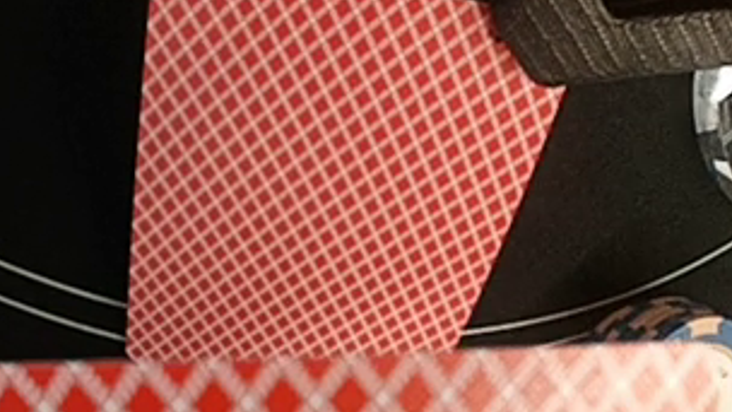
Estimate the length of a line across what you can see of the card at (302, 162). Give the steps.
True size ≈ 6.2 cm
Opposite edges: (140, 149), (529, 182)
Apparent size = √((529 − 140)² + (182 − 149)²) = 390 px
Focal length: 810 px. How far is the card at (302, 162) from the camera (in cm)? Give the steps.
Distance from the camera = focal length × true size / apparent size = 810 × 6.2 / 390 = 12.9 cm
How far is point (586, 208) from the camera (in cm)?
17.0
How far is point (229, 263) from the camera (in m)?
0.135
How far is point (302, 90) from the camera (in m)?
0.118
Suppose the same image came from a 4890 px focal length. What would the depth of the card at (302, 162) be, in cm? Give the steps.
Distance from the camera = focal length × true size / apparent size = 4890 × 6.2 / 390 = 77.7 cm
